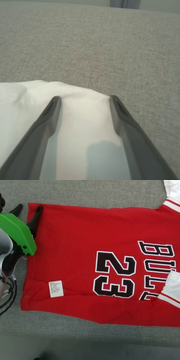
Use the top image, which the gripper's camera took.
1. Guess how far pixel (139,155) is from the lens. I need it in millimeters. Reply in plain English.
The distance between the lens and pixel (139,155) is 66 millimeters.
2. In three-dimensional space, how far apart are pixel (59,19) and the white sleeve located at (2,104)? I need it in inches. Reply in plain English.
The vector from pixel (59,19) to the white sleeve located at (2,104) has a length of 5.6 inches.
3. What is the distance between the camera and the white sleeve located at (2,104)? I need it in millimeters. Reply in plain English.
The white sleeve located at (2,104) sits 110 millimeters from the camera.
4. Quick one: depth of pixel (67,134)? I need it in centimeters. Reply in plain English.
From the lens, pixel (67,134) is about 10.6 centimeters away.
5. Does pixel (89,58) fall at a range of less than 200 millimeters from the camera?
Yes
